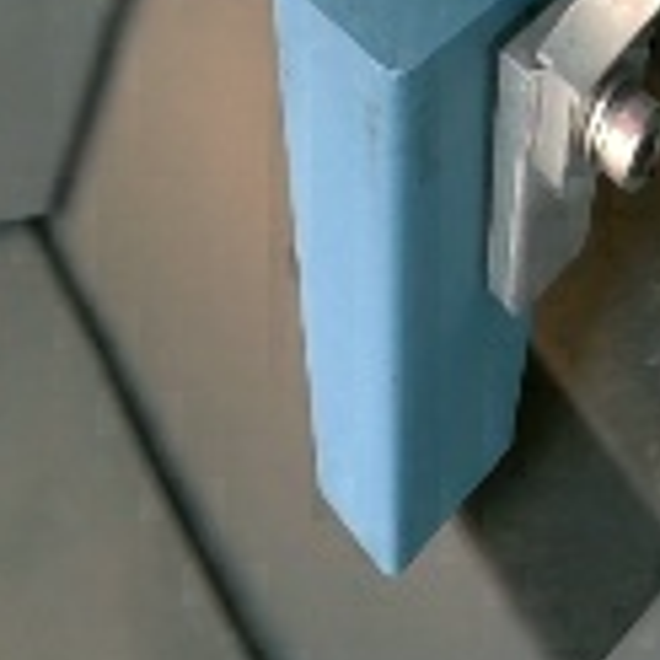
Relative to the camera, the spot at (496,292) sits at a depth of 14.3 centimeters.
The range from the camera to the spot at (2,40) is 36.0 centimeters.
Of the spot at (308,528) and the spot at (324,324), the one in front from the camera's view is the spot at (324,324).
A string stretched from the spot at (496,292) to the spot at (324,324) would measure 3.2 centimeters.
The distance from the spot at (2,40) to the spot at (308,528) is 19.8 centimeters.
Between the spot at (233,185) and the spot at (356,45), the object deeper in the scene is the spot at (233,185).
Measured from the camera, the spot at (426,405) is 15.5 centimeters away.
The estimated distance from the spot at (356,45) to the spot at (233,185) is 20.7 centimeters.
